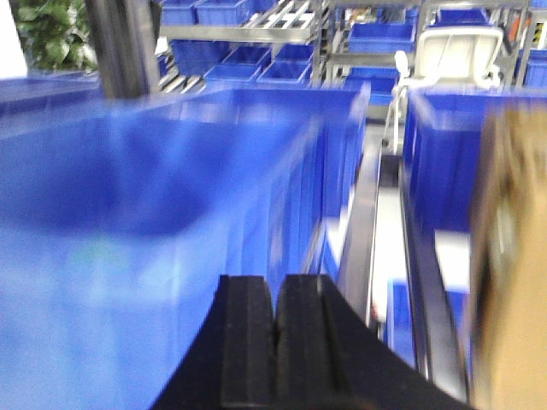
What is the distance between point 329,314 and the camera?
9.6 cm

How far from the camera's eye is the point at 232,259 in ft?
0.794

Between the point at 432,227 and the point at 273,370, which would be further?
the point at 432,227

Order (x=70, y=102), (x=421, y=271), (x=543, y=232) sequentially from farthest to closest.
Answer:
1. (x=70, y=102)
2. (x=421, y=271)
3. (x=543, y=232)

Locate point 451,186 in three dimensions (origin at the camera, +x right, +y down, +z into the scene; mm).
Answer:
(241, -8, 567)

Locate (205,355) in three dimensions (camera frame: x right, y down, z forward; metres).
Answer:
(-0.013, 0.032, 0.084)

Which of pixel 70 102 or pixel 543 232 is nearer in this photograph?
pixel 543 232

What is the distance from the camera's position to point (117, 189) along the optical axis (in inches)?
25.29

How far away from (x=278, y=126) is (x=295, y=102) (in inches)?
17.66

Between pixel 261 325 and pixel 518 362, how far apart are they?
24.6cm

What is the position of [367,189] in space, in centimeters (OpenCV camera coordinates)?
(16.3, -0.5, 71.1)

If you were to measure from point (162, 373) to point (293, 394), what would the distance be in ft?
0.488

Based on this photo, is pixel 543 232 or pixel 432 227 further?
pixel 432 227

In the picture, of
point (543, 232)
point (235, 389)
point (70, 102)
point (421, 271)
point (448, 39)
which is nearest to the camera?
point (235, 389)

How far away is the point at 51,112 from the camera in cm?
81.9

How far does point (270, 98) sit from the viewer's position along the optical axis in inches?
39.49

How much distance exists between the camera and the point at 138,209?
640 millimetres

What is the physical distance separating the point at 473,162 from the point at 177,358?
47.4 cm

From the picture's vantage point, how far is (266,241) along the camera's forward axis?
0.326 metres

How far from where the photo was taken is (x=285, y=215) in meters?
0.402

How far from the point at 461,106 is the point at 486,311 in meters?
0.667

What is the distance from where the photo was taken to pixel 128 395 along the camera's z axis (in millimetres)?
211

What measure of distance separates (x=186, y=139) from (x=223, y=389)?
548mm
